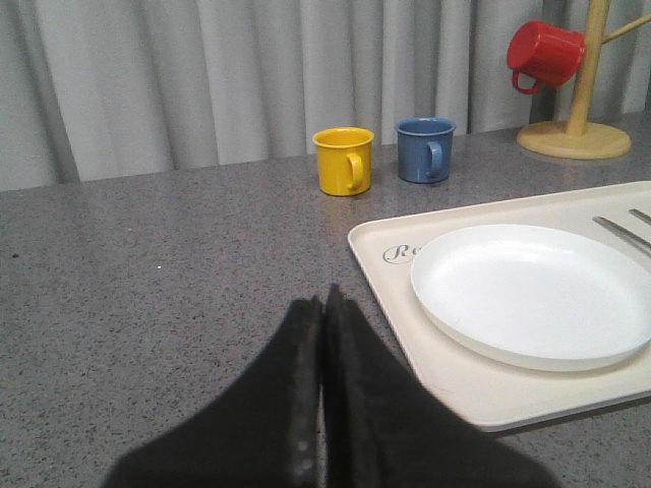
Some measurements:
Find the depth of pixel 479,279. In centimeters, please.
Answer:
44.5 centimetres
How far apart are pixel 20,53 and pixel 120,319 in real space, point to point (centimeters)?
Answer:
44.9 centimetres
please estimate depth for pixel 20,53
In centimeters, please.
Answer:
66.4 centimetres
